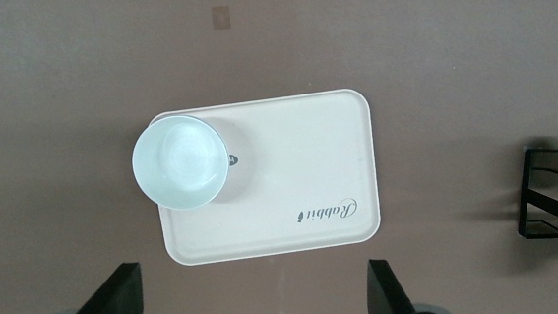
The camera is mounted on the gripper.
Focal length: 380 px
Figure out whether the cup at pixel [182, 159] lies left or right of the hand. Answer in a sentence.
To line up with the cup at pixel [182, 159], the gripper must shift left.
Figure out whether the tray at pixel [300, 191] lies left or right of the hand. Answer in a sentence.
To line up with the tray at pixel [300, 191], the gripper must shift right.
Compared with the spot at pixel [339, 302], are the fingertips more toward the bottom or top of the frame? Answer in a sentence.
The fingertips are nearer the top of the frame than the spot at pixel [339, 302].
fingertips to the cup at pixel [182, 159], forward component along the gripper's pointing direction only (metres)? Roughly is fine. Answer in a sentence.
The remaining forward travel before the fingers are even with the cup at pixel [182, 159] is 0.35 m.
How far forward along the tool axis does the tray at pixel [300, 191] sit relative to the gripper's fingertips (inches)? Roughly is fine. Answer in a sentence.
Ignoring sideways offset, the tray at pixel [300, 191] is ahead of the fingertips along the approach axis by 14 in.
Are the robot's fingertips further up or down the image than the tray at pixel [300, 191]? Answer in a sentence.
In the image, the robot's fingertips appear further down.
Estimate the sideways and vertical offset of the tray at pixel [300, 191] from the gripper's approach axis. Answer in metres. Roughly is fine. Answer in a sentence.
The alignment correction needed for the tray at pixel [300, 191] in the gripper's frame is 0.04 m right and 0.06 m down.
